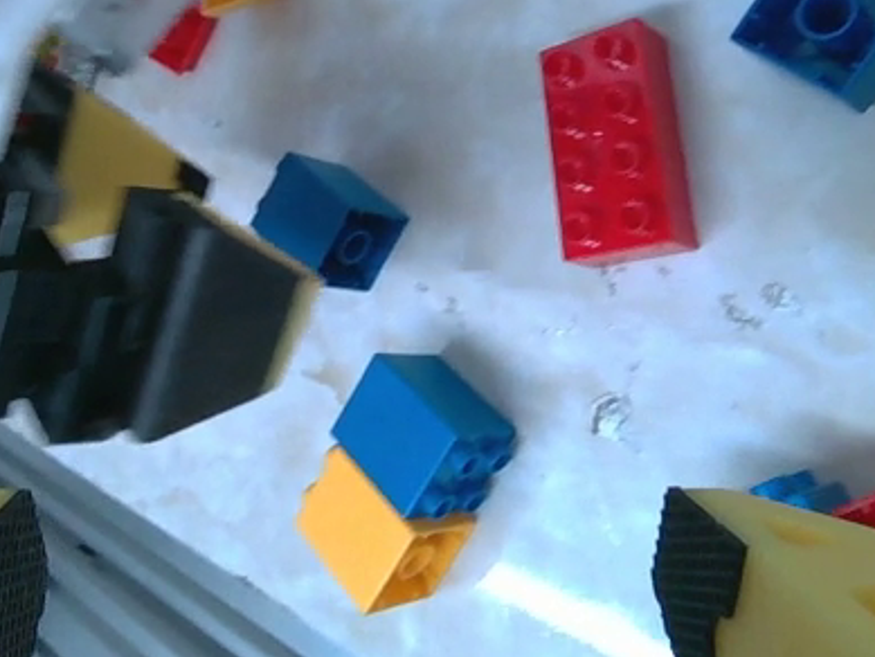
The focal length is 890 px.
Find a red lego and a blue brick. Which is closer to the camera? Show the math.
Red lego: at (624, 194), depth ≈ 23.7 cm
Blue brick: at (318, 212), depth ≈ 29.6 cm
Comparison: 23.7 < 29.6
Closer: red lego
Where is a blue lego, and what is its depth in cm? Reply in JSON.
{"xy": [844, 14], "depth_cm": 20.6}
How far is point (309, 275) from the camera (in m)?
0.23
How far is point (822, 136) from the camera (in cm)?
22.2
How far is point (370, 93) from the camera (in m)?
0.33
